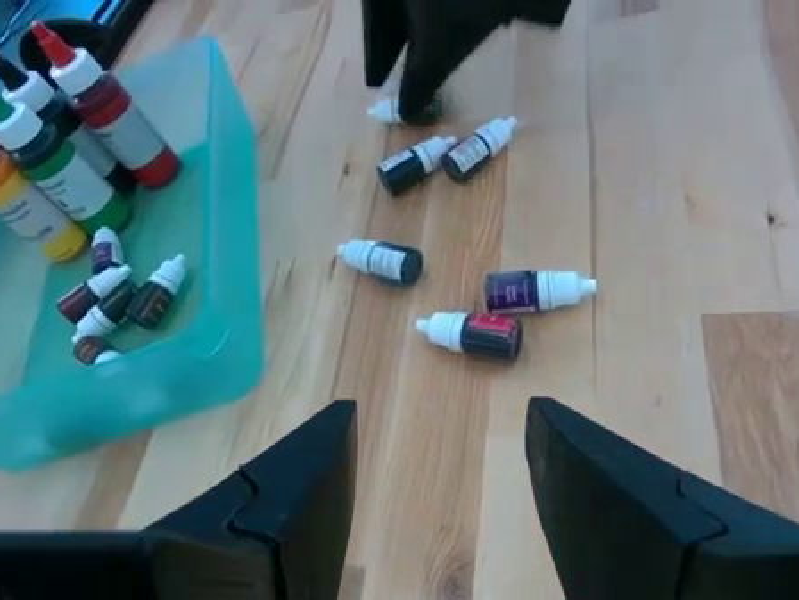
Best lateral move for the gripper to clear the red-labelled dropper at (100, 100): right.
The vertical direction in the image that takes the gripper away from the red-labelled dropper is down.
